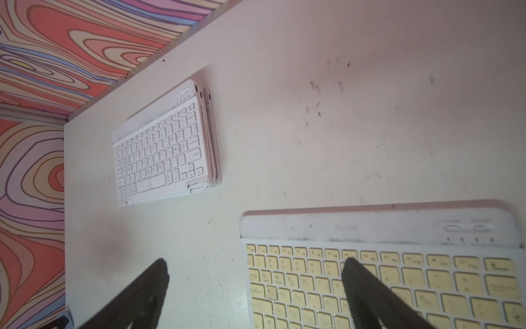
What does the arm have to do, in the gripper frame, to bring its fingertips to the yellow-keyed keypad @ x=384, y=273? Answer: Right: 0.121 meters, down: 0.075 meters, forward: 0.051 meters.
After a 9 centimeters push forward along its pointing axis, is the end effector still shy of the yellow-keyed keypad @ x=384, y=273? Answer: Nope.
